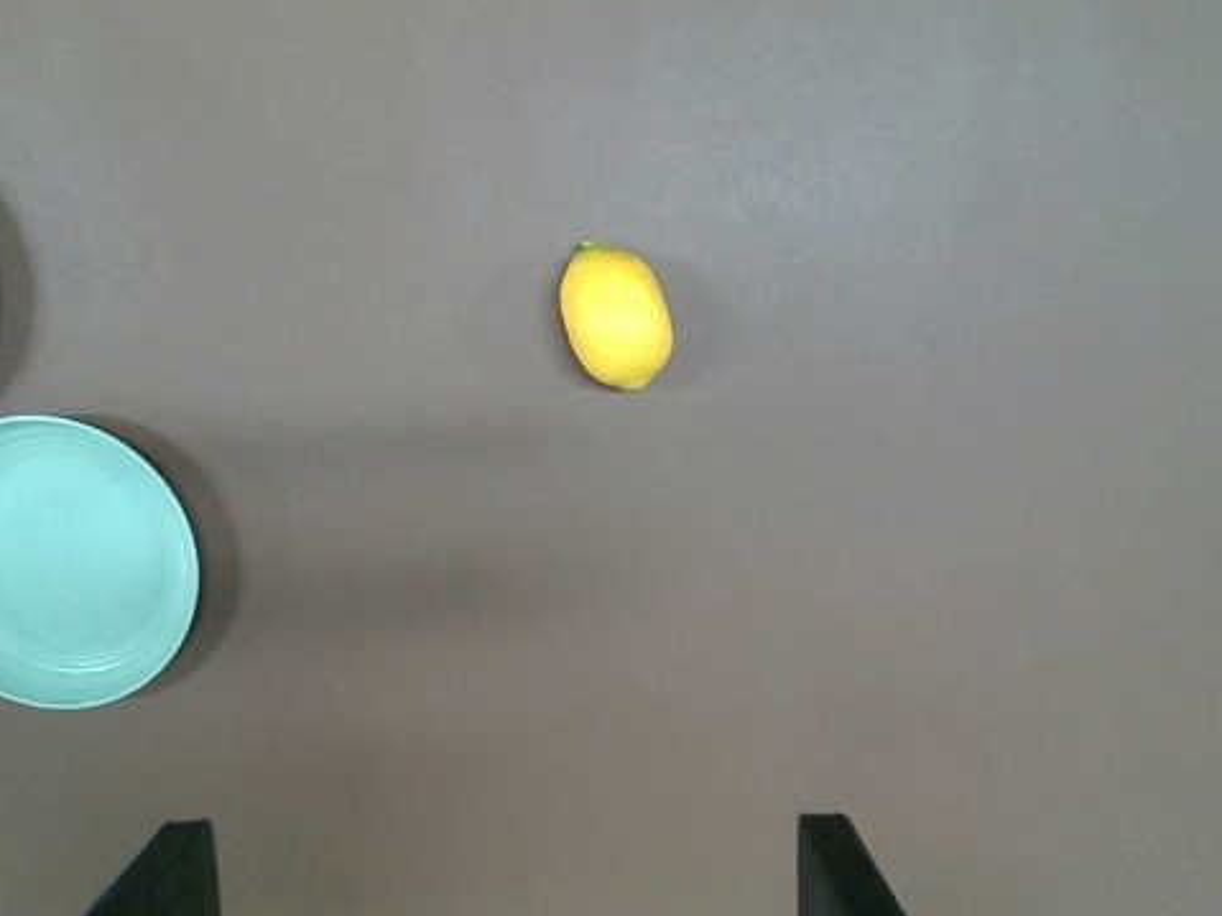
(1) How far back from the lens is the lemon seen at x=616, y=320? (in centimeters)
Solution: 56.9
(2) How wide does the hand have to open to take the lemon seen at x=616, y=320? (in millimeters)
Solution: 58
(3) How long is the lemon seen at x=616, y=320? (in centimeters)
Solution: 9.3
